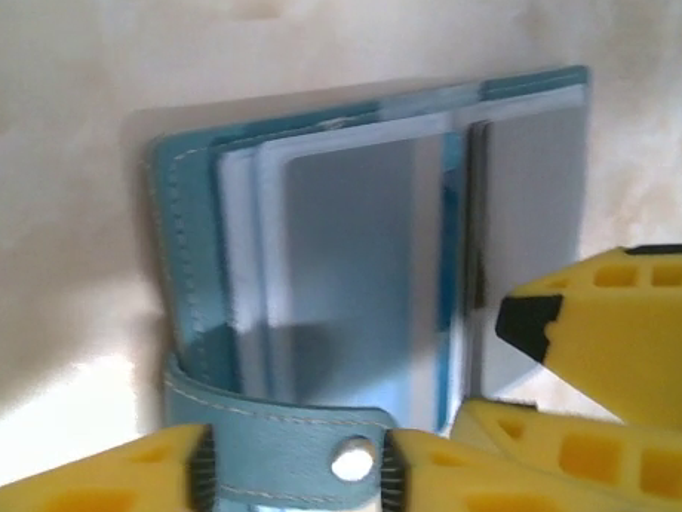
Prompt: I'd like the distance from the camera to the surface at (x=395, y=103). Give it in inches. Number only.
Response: 5.5

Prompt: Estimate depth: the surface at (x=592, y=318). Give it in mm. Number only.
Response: 153

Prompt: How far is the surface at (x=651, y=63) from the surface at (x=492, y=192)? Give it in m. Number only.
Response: 0.129

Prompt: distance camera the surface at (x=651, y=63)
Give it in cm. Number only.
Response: 24.2

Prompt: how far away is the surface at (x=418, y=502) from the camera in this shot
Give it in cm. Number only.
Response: 7.7

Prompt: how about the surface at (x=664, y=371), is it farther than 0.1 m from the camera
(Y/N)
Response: Y

